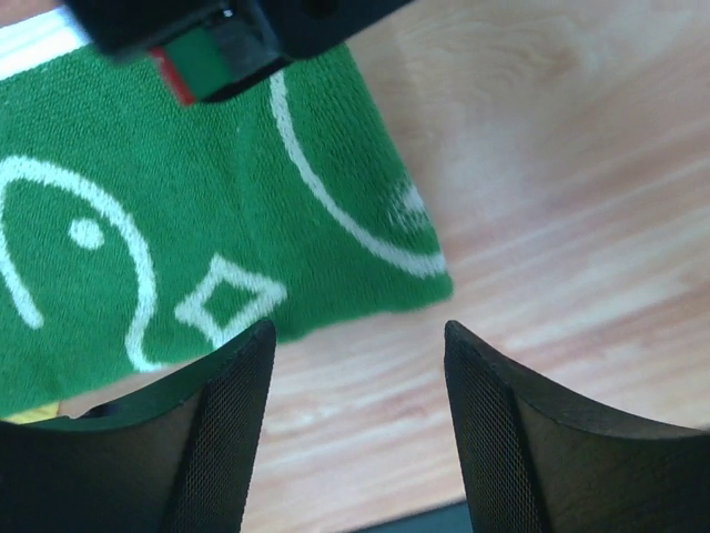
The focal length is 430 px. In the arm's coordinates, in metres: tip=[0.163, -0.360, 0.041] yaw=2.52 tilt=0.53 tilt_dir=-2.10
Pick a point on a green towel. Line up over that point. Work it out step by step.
Green towel: at (163, 224)
Going straight down, the gripper lands at: (363, 297)
Offset right in the image ≈ -0.074 m
Offset up in the image ≈ 0.032 m
Image right, in the arm's axes = (cos(yaw), sin(yaw)) = (cos(2.52), sin(2.52)) = (-0.813, 0.582)
Image up, in the arm's axes = (-sin(yaw), cos(yaw)) = (-0.582, -0.813)
Move = offset right × image right + offset up × image up = -0.074 × (-0.813, 0.582) + 0.032 × (-0.582, -0.813) = (0.042, -0.069) m
Goal = tip + move = (0.163, -0.360) + (0.042, -0.069) = (0.205, -0.429) m
Distance to move = √(0.042² + (-0.069)²) = 0.081 m
Lined up before moving (within 0.02 m)? 0.081 ≥ 0.02, so no
